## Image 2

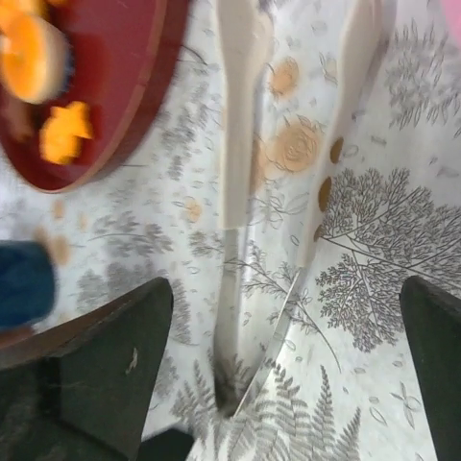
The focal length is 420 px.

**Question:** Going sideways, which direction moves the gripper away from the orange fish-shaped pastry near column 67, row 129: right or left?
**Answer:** right

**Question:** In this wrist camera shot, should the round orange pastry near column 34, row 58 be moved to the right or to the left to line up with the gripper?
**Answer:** right

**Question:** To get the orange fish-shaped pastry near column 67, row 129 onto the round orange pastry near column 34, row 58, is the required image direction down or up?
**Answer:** up

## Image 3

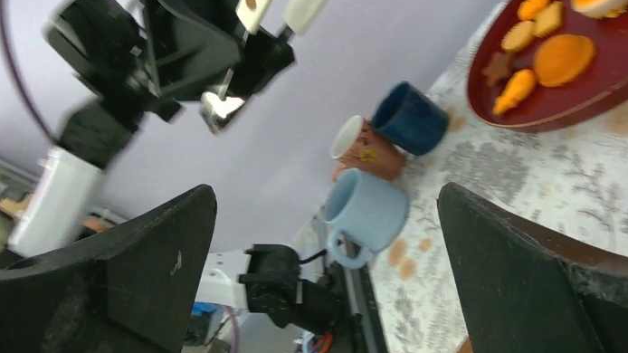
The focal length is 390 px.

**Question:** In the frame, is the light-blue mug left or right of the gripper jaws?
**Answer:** right

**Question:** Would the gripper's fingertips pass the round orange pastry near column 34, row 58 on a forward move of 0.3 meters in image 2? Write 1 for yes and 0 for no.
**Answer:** 1

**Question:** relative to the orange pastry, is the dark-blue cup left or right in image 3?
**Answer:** left

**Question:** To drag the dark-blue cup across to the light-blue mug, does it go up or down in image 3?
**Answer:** down

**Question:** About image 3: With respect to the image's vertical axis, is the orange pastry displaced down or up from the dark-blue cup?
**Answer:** up

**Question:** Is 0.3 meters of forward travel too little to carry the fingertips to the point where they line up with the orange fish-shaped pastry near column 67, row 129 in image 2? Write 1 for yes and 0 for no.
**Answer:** 0

